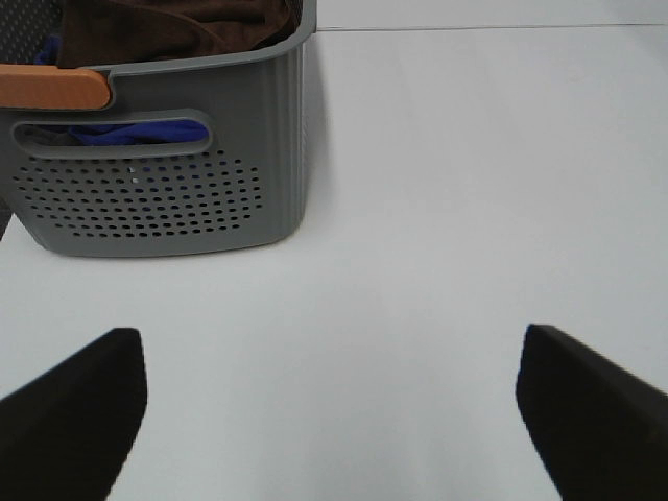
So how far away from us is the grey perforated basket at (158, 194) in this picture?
About 378 mm from the camera.
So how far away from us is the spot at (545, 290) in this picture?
About 430 mm from the camera.
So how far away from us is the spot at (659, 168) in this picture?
About 530 mm from the camera.
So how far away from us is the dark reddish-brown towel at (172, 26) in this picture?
About 447 mm from the camera.
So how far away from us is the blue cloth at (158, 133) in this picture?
About 345 mm from the camera.
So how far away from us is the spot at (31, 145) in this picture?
About 334 mm from the camera.
